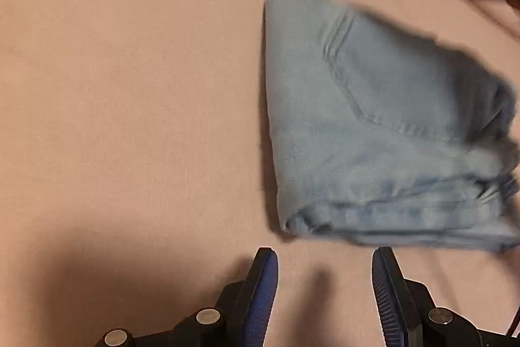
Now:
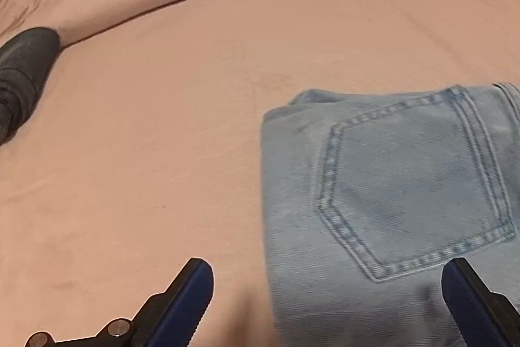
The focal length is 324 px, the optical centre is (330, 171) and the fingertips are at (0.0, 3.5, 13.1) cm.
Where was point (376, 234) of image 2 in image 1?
[366, 92]
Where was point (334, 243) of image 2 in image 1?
[334, 83]
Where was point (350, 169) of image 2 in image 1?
[356, 43]
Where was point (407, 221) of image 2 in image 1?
[389, 94]
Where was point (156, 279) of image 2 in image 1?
[131, 73]
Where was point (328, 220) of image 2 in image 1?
[331, 67]
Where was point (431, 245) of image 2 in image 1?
[403, 117]
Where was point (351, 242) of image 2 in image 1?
[346, 88]
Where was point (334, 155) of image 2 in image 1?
[346, 29]
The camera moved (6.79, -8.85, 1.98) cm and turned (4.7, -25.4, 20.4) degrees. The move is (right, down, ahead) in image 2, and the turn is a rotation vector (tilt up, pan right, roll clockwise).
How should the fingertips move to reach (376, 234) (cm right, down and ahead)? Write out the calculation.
Match in image 1: (366, 92)
Lens distortion: small
Without the rotation = (366, 92) rotated by (-4.7, 25.4, -20.4) degrees = (493, 74)
Shift in y = 74 - 234 = -160 px
Pixels from centre = 74 - 171 = -97 px
Depth = (focal length * move down - pixels from centre * move ahead) / shift = (324 * (-8.85) - (-97) * 1.98) / (-160) = (-2867.4 - (-192.06)) / (-160) = -2675.34 / (-160) = 16.7 cm
Right of the camera = (x - centre x) * depth / focal length = (376 - 330) * 16.7 / 324 = 2.4 cm
Down from the camera = (y - centre y) * depth / focal length = (234 - 171) * 16.7 / 324 = 3.2 cm
From the fingertips = (right, down, depth) - fingertips = (2.4, 3.2, 16.7) - (0.0, 3.5, 13.1) = (2.4, -0.3, 3.6) cm
If I closed now, would that point be between the fingertips? no
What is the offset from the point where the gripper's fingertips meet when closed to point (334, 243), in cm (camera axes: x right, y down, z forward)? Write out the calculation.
Match in image 1: (334, 83)
Lens distortion: small
Without the rotation = (334, 83) rotated by (-4.7, 25.4, -20.4) degrees = (453, 82)
Shift in y = 82 - 243 = -161 px
Pixels from centre = 82 - 171 = -89 px
Depth = (focal length * move down - pixels from centre * move ahead) / shift = (324 * (-8.85) - (-89) * 1.98) / (-161) = (-2867.4 - (-176.22)) / (-161) = -2691.18 / (-161) = 16.7 cm
Right of the camera = (x - centre x) * depth / focal length = (334 - 330) * 16.7 / 324 = 0.2 cm
Down from the camera = (y - centre y) * depth / focal length = (243 - 171) * 16.7 / 324 = 3.7 cm
From the fingertips = (right, down, depth) - fingertips = (0.2, 3.7, 16.7) - (0.0, 3.5, 13.1) = (0.2, 0.2, 3.6) cm
If I closed now, would that point be between the fingertips? no
